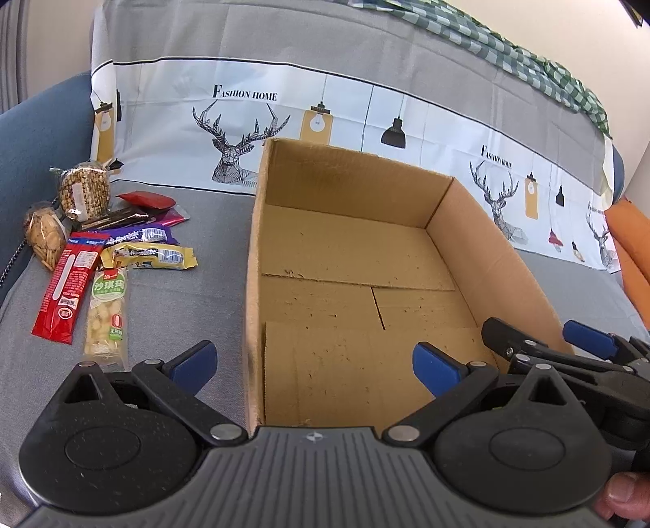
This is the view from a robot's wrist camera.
Q1. Tell me how much more distant pixel x=421, y=241 is than pixel x=365, y=432. Roughly is fine.
A1. 382 mm

Q2. Is pixel x=213, y=65 farther from the camera than pixel x=420, y=150? Yes or no?
A2. no

Q3. Checking: how far is pixel x=352, y=143 from my camera right now? Roughly is fine.
A3. 573 mm

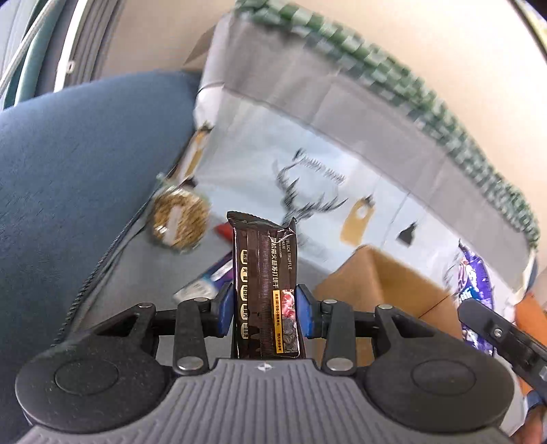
Q4. Tell me how much more distant pixel x=227, y=201 is than pixel x=283, y=380. Roughly is fine.
A4. 444 mm

Q5. Is pixel x=470, y=212 farther from the camera than pixel x=238, y=15? Yes or no?
A5. yes

Q6. Checking: how far is pixel x=453, y=175 from my camera right now? Roughly is fine.
A6. 583 mm

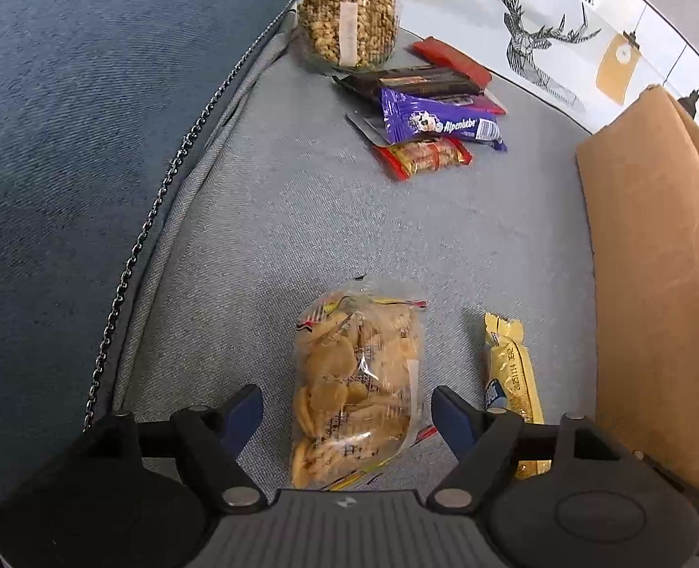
Q7. Tell me how much more distant pixel x=584, y=347 is than pixel x=201, y=177. Roughly is fine.
A7. 42 mm

Q8. Is pixel x=229, y=151 farther from the camera than pixel x=55, y=224? Yes or no?
A8. yes

Q9. Checking: how far is pixel x=49, y=399 from my camera right now? Roughly is fine.
A9. 80 mm

